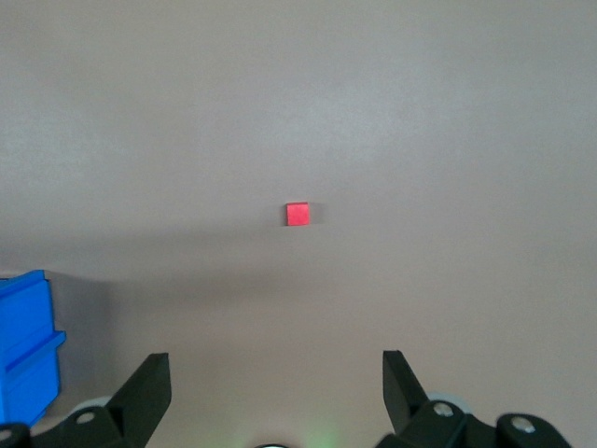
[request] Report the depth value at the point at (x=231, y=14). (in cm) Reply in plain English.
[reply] In camera coordinates, the point at (x=231, y=14) has a depth of 57.1 centimetres.
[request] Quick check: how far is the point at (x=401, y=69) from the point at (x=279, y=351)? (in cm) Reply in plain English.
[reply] The 3D distance between the point at (x=401, y=69) and the point at (x=279, y=351) comes to 53.8 centimetres.
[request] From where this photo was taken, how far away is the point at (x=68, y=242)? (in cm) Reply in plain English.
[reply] The distance between the lens and the point at (x=68, y=242) is 63.0 centimetres.
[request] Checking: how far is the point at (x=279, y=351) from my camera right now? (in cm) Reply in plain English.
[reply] Relative to the camera, the point at (x=279, y=351) sits at a depth of 67.1 centimetres.
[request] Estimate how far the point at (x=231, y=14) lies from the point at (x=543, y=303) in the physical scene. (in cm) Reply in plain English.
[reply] The distance of the point at (x=543, y=303) from the point at (x=231, y=14) is about 74.3 centimetres.
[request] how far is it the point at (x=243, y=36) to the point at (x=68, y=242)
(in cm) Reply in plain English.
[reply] Straight-line distance, the point at (x=243, y=36) to the point at (x=68, y=242): 46.3 centimetres.
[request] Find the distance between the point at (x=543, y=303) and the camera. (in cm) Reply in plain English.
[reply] Looking through the camera, the point at (x=543, y=303) is about 66.2 centimetres away.
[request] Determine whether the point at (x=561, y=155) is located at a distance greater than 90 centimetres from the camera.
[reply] Nope.
